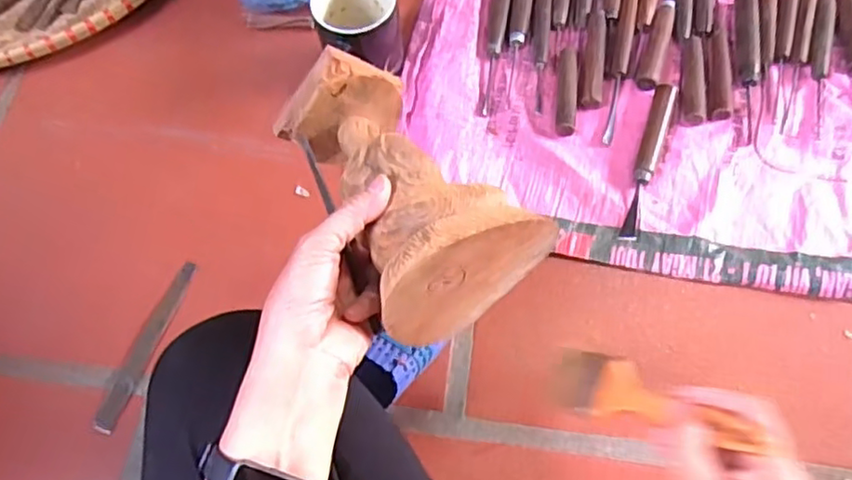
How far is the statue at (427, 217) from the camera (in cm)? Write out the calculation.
Edge pixels: (287, 101), (500, 299)
Actual span ≈ 18.8 cm
Span in pixels = sqrt((500 - 287)^2 + (299 - 101)^2) = 291 px
Focal length ≈ 650 px
Distance = focal length * actual span / span in pixels = 650 * 18.8 / 291 = 42.0 cm
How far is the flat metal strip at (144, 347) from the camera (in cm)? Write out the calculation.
Edge pixels: (194, 263), (97, 430)
Actual span ≈ 17.2 cm
Span in pixels = sqrt((194 - 97)^2 + (430 - 263)^2) = 193 px
Distance = focal length * actual span / span in pixels = 650 * 17.2 / 193 = 57.9 cm
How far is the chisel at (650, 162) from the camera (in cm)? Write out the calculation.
Edge pixels: (669, 83), (625, 240)
Actual span ≈ 15.4 cm
Span in pixels = sqrt((669 - 625)^2 + (240 - 83)^2) = 163 px
Distance = focal length * actual span / span in pixels = 650 * 15.4 / 163 = 61.4 cm
